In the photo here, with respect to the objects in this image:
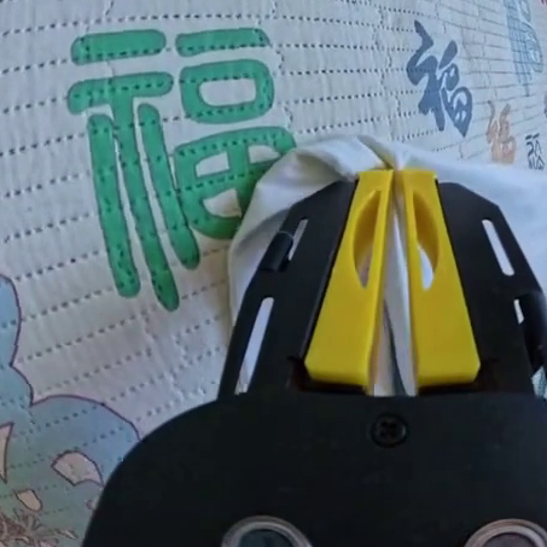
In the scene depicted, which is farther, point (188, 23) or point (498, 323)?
point (188, 23)

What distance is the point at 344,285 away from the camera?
0.083 metres

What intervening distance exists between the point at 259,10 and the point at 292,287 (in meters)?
0.116

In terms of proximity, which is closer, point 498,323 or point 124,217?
point 498,323

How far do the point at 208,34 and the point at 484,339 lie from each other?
0.137 metres

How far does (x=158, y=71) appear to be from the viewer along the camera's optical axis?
0.110 m

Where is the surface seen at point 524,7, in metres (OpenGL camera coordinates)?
(0.282, 0.307, -0.233)

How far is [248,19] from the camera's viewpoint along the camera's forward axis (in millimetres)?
116

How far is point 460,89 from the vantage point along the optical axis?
0.186 metres

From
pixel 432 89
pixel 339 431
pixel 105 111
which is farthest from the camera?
pixel 432 89

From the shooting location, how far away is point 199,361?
148mm

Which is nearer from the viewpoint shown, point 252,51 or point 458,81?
point 252,51

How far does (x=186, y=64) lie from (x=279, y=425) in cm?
12.0

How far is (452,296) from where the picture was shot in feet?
0.234

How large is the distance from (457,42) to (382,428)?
250 millimetres

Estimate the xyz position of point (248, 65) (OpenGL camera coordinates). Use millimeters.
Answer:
(-15, 81, -123)

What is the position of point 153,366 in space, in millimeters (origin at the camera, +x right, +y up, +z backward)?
(-49, -38, -139)

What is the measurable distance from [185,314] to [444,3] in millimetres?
252

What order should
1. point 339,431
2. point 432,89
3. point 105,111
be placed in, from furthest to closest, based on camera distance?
point 432,89 → point 105,111 → point 339,431

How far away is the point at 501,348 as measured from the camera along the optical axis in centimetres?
6.0

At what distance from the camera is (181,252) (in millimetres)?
134

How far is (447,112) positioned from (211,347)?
0.635 feet

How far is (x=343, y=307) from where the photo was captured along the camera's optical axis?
0.079 metres
